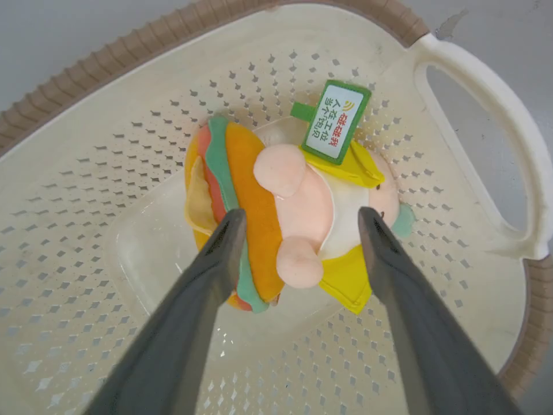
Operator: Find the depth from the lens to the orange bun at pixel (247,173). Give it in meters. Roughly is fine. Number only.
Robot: 0.19
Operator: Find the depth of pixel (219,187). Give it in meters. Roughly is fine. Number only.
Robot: 0.18
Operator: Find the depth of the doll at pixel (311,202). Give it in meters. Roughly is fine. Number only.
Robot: 0.19
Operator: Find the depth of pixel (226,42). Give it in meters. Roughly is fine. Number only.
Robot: 0.14
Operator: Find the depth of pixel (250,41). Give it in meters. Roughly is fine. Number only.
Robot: 0.14
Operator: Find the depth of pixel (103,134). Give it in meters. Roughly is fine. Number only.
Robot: 0.17
